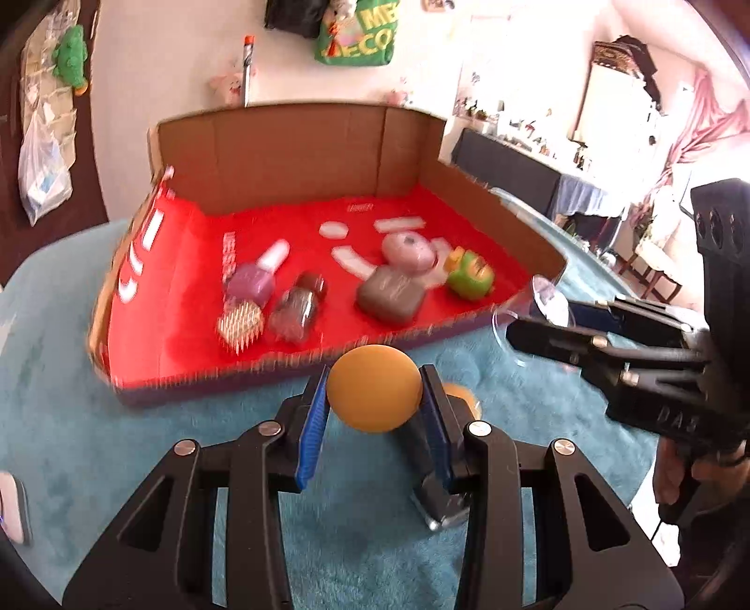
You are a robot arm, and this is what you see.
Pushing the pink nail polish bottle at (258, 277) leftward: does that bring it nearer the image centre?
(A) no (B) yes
A
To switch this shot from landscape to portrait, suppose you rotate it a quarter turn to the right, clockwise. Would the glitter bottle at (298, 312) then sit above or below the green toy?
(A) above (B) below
A
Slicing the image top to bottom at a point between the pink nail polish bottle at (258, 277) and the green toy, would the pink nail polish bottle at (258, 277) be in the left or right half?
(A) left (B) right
A
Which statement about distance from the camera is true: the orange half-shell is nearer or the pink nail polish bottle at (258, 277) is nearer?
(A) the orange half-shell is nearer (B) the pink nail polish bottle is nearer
A
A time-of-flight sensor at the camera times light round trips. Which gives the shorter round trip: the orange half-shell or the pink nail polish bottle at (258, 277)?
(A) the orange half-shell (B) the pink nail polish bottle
A
